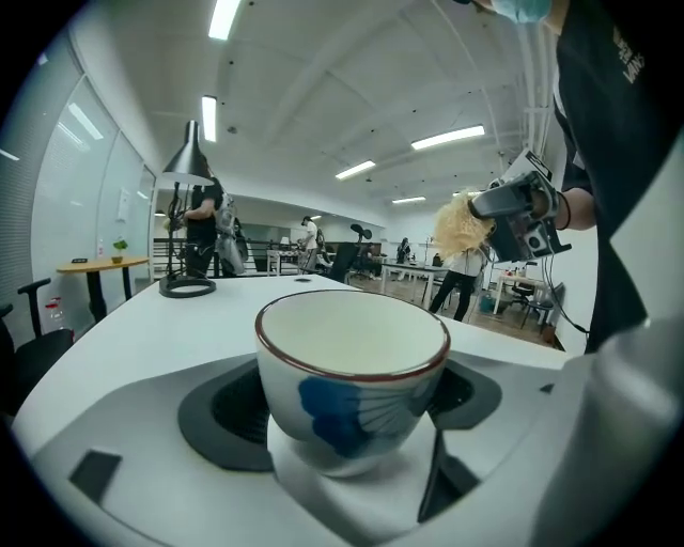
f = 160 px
Operator: How far from point (277, 154) is point (216, 259) in metres? Reply in plain English.
Robot: Somewhere around 3.3 meters.
Operator: how far away is point (401, 182) from point (342, 279)
Answer in metres. Reply in plain English.
Robot: Approximately 4.9 meters.
Operator: Kindly provide the distance between point (472, 185) and point (423, 232). Answer in metres. Reply in plain English.
Robot: Best guess: 2.5 meters.
Operator: Camera distance of point (472, 185) in metres? Reply in plain English.
Robot: The camera is 4.0 meters from point (472, 185).
Operator: Camera-to-point (342, 279) range in metres? Reply in plain English.
Robot: About 1.9 meters.
Operator: Is the distance from the camera to point (401, 182) greater than the distance to point (423, 232)?
Robot: No.
Operator: Estimate how far from the lens point (216, 259) is. Answer in metres. Reply in plain English.
Robot: 3.1 meters, roughly.
